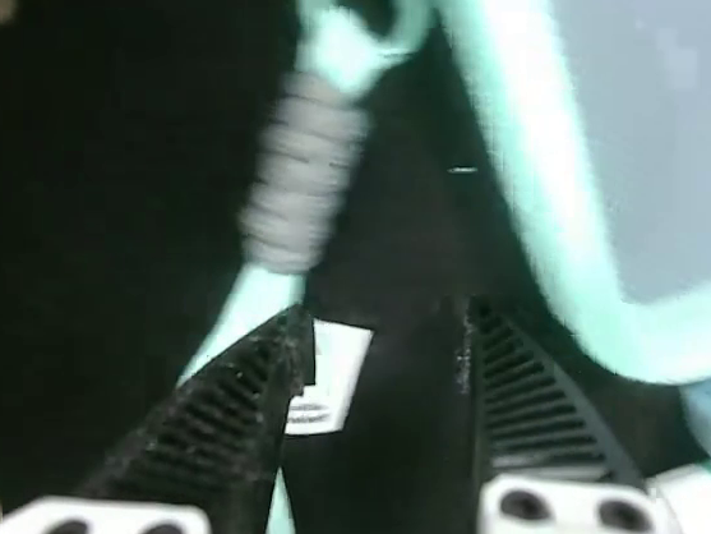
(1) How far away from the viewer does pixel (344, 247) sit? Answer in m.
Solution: Roughly 0.128 meters from the viewpoint.
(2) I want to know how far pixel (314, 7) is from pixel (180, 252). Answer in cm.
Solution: Roughly 5.8 centimeters in a straight line.
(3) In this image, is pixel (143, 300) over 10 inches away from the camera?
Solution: no
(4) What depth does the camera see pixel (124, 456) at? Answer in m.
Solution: Close to 0.088 meters.
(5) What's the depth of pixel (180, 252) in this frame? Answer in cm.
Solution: That's 12.7 centimeters.
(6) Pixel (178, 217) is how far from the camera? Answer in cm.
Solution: 12.5 centimeters, roughly.
